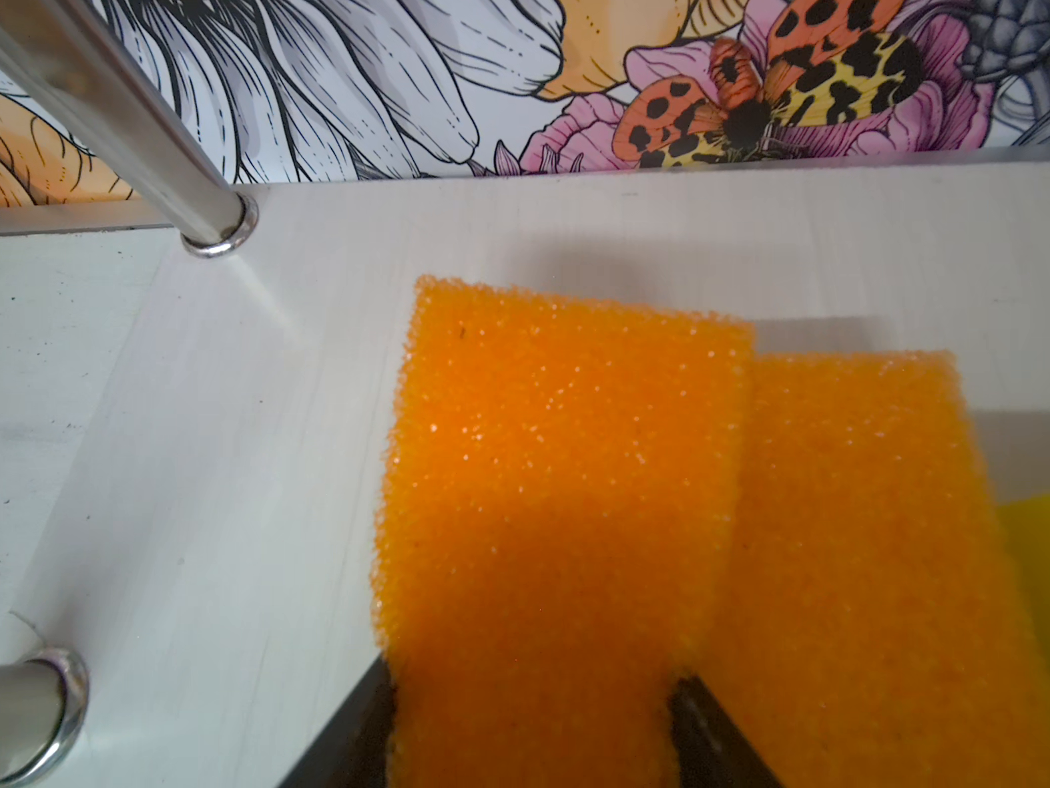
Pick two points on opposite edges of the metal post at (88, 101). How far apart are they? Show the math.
True size ≈ 2.6 cm
Endpoints: (66, 126), (130, 58)
Size in pixels = √((130 − 66)² + (126 − 58)²) = 93 px
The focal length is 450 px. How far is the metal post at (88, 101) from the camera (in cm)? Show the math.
Depth = focal length × true size / size in pixels = 450 × 2.6 / 93 = 12.6 cm
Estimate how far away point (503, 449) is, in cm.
8.7
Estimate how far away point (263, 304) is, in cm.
16.9
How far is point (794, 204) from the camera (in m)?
0.162
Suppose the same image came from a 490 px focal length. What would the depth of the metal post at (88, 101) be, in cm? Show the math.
Depth = focal length × true size / size in pixels = 490 × 2.6 / 93 = 13.7 cm
